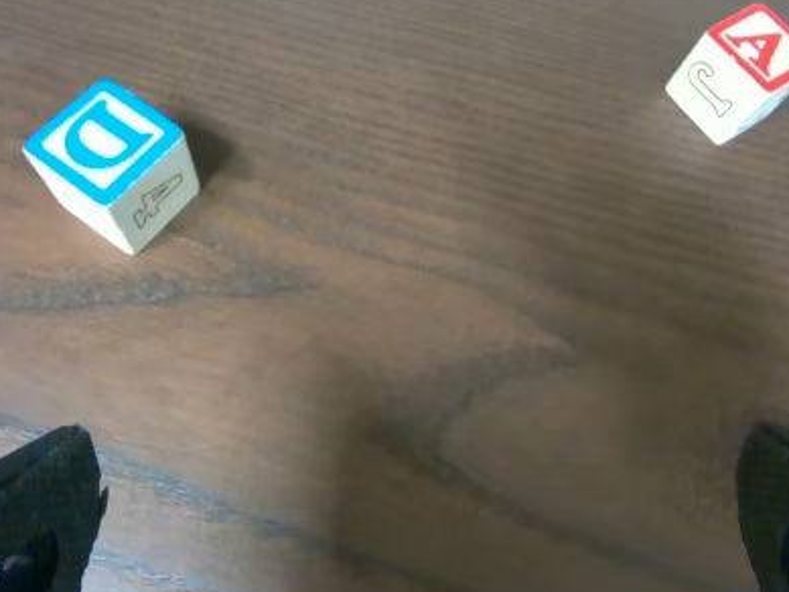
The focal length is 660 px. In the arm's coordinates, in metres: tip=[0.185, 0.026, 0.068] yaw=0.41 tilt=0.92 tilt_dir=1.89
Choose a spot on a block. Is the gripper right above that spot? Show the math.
Block: pixel (749, 63)
Going straight down, the gripper lands at: (371, 521)
Offset right in the picture ≈ 0.114 m
Offset up in the picture ≈ 0.132 m
Picture right, in the arm's axes = (cos(yaw), sin(yaw)) = (cos(0.41), sin(0.41)) = (0.917, 0.399)
Picture up, in the arm's axes = (-sin(yaw), cos(yaw)) = (-0.399, 0.917)
Move = offset right * picture right + offset up * picture up = 0.114 * (0.917, 0.399) + 0.132 * (-0.399, 0.917) = (0.052, 0.167) m
New position = tip + move = (0.185, 0.026) + (0.052, 0.167) = (0.237, 0.193) m
Distance to move = sqrt(0.052^2 + 0.167^2) = 0.175 m
Lined up (within 0.02 m)? 0.175 >= 0.02, so no
